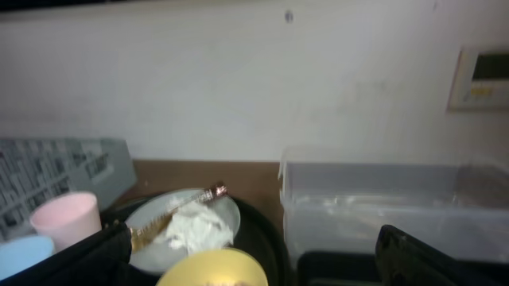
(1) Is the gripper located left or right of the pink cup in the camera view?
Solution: Right
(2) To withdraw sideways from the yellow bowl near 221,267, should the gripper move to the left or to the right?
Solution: Right
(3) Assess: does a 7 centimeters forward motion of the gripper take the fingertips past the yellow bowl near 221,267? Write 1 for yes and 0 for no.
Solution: 0
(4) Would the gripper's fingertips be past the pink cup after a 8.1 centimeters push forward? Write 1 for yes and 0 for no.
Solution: 0
